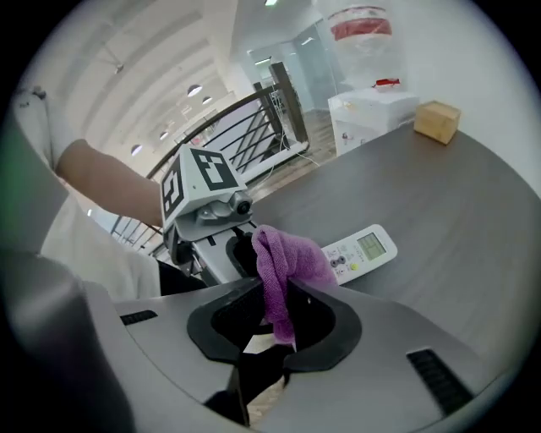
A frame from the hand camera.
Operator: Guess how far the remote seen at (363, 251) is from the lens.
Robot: approx. 13.5 cm
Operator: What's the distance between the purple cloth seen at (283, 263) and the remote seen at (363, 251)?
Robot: approx. 10.8 cm
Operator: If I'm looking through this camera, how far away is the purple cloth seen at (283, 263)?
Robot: approx. 10.1 cm
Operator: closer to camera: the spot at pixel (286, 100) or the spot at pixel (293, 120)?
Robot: the spot at pixel (286, 100)
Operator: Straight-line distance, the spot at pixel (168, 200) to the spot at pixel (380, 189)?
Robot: approx. 30.7 cm
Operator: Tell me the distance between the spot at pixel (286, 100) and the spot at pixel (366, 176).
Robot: approx. 189.3 cm
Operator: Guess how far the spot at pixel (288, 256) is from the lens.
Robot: approx. 10.5 cm
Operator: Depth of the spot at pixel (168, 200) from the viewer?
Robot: approx. 10.7 cm
